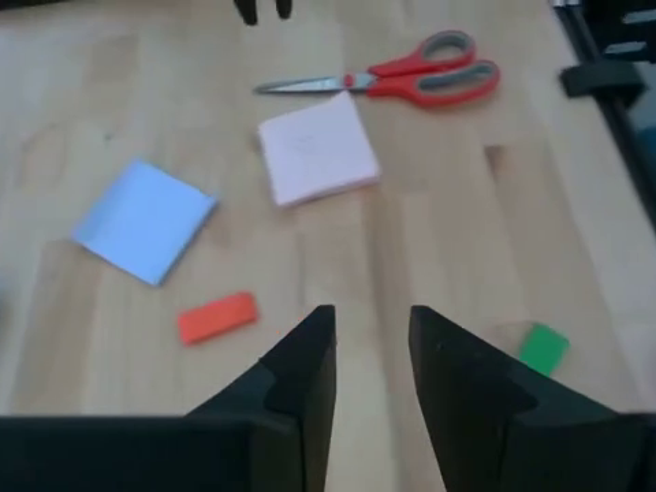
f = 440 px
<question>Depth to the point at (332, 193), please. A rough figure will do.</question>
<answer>Approximately 32 centimetres.</answer>
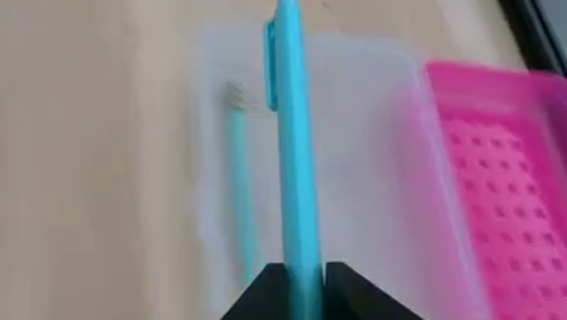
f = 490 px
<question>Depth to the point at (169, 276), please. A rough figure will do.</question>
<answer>Approximately 22 centimetres.</answer>
